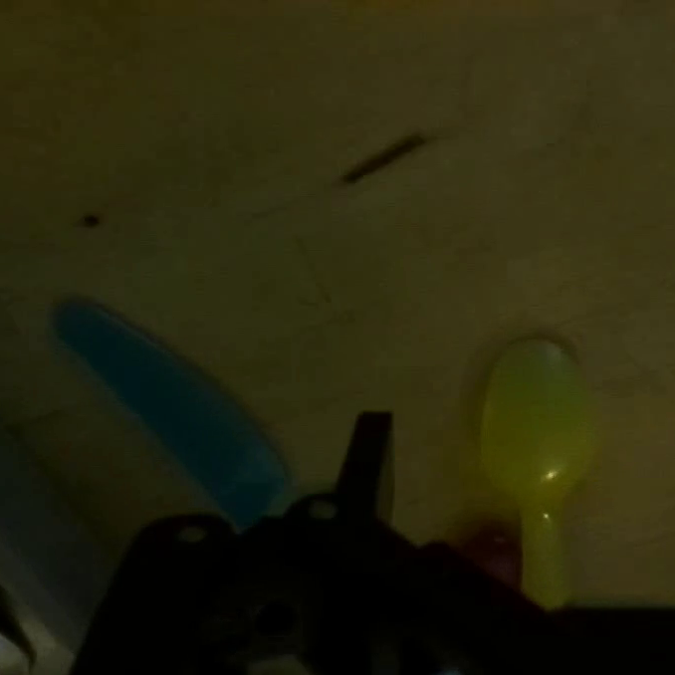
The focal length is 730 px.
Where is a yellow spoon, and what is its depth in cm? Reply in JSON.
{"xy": [538, 429], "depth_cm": 20.2}
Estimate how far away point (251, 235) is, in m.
0.170
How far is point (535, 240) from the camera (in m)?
0.178
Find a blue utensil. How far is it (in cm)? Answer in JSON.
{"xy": [169, 403], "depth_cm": 19.1}
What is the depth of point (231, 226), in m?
0.168
